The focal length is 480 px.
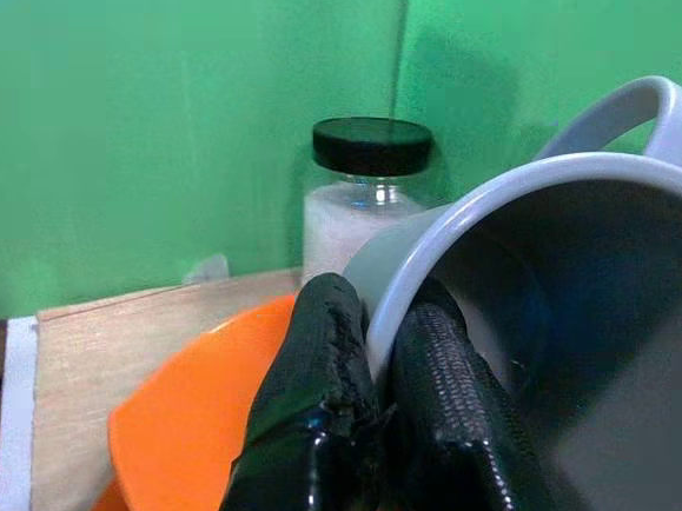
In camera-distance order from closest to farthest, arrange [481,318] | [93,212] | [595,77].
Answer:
[481,318] → [595,77] → [93,212]

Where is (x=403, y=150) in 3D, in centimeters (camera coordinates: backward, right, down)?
(-33.9, 4.4, -7.5)

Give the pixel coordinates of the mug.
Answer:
(580, 293)

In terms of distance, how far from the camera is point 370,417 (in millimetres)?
61

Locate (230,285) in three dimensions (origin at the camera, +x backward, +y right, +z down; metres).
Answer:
(-0.431, -0.102, 0.028)

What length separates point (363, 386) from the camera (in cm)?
6.3

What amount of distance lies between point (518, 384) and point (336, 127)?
269 mm

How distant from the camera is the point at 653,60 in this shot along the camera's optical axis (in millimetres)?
240

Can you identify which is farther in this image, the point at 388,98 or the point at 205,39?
the point at 388,98

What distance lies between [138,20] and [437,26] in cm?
22.3

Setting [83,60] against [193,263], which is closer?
[83,60]

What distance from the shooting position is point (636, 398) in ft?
0.382

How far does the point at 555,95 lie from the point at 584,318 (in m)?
0.206

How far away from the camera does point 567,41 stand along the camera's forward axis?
10.89 inches

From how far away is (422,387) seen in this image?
62 mm

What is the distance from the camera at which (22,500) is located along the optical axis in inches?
9.60

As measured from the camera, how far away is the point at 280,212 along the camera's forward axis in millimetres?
437

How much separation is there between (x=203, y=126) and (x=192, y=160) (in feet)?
0.096
